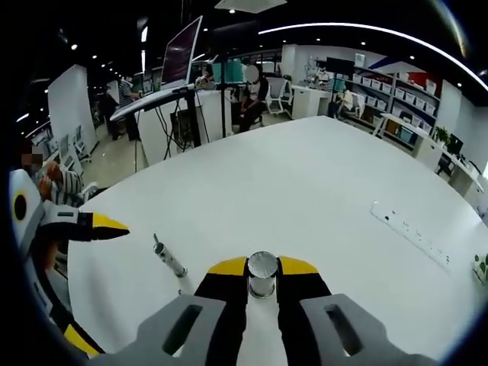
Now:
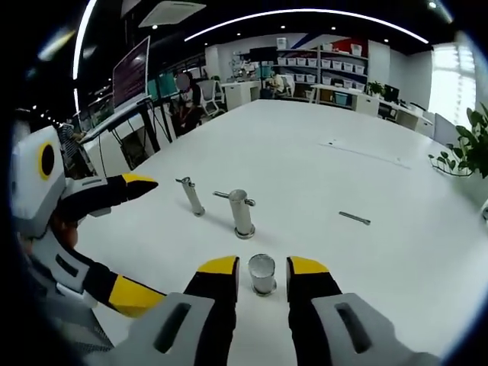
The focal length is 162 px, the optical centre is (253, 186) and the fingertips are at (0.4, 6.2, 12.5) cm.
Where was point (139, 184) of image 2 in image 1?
[106, 229]
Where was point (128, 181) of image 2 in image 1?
[95, 225]
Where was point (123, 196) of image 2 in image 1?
[92, 235]
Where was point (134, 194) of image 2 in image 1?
[103, 235]
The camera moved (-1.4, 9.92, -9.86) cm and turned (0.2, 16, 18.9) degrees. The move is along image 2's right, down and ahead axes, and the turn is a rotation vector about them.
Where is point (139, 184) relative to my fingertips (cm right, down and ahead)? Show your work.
In image 1: (106, 229)
Lens distortion: too large to triangulate
Depth ≈ 16.6 cm
Right of the camera ≈ -14.4 cm
Down from the camera ≈ -0.3 cm
From the fingertips = (right, down, depth) - fingertips = (-14.4, -0.3, 16.6) - (0.4, 6.2, 12.5) = (-14.8, -6.5, 4.1) cm
If I closed now, would that point be between the fingertips? no
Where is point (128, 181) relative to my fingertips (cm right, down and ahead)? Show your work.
In image 1: (95, 225)
Lens distortion: too large to triangulate
Depth ≈ 15.3 cm
Right of the camera ≈ -15.2 cm
Down from the camera ≈ -0.7 cm
From the fingertips = (right, down, depth) - fingertips = (-15.2, -0.7, 15.3) - (0.4, 6.2, 12.5) = (-15.6, -6.9, 2.8) cm
If I closed now, would that point be between the fingertips? no
